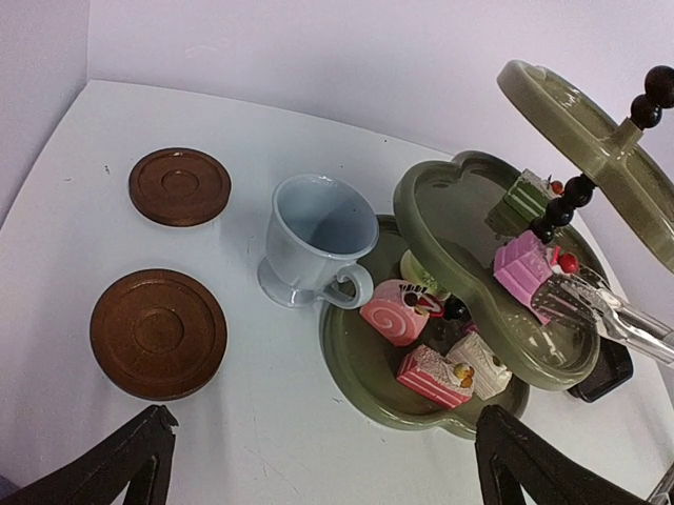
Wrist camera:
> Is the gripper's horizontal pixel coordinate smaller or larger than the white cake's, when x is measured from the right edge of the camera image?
Larger
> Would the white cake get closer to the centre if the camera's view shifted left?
No
